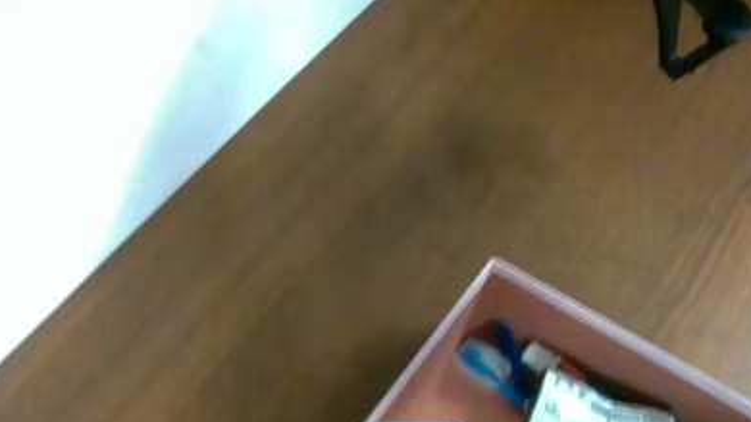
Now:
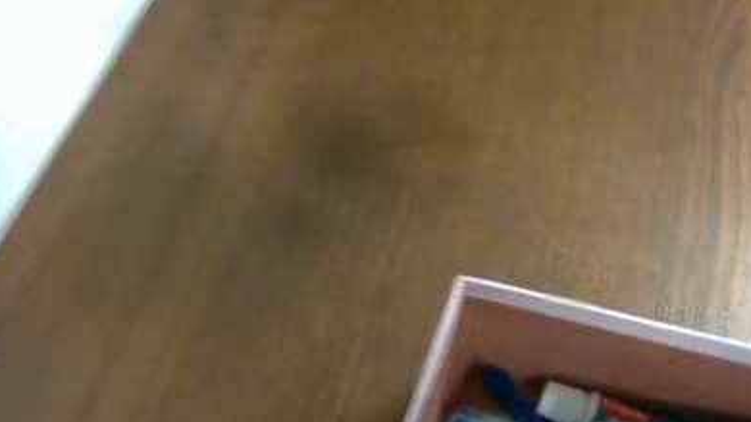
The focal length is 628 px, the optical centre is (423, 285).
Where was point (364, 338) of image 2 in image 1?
[434, 277]
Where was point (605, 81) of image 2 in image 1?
[660, 163]
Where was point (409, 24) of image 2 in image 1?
[542, 78]
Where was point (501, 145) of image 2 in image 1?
[570, 184]
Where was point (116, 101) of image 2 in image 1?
[328, 72]
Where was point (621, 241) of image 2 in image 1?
[621, 273]
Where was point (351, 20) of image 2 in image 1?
[503, 63]
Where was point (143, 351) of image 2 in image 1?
[299, 239]
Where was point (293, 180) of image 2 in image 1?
[425, 163]
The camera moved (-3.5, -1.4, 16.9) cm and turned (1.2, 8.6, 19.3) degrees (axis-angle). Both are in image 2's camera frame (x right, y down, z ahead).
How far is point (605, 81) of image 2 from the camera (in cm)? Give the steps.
In image 1: (660, 163)
Lens distortion: small
With the camera's turn undone = (660, 163) rotated by (-1.2, -8.6, -19.3) degrees = (510, 128)
Disparity in x = 510 - 605 = -95 px
Pixels from centre = 510 - 423 = 87 px
Depth = (focal length * move right - pixels from centre * move ahead) / disparity = (628 * (-3.5) - 87 * 16.9) / (-95) = (-2198 - 1470.3) / (-95) = -3668.3 / (-95) = 38.6 cm
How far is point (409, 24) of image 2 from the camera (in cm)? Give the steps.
In image 1: (542, 78)
Lens distortion: small
With the camera's turn undone = (542, 78) rotated by (-1.2, -8.6, -19.3) degrees = (376, 82)
Disparity in y = 82 - 24 = 58 px
Pixels from centre = 82 - 285 = -203 px
Depth = (focal length * move down - pixels from centre * move ahead) / disparity = (628 * (-1.4) - (-203) * 16.9) / 58 = (-879.2 - (-3430.7)) / 58 = 2551.5 / 58 = 44.0 cm
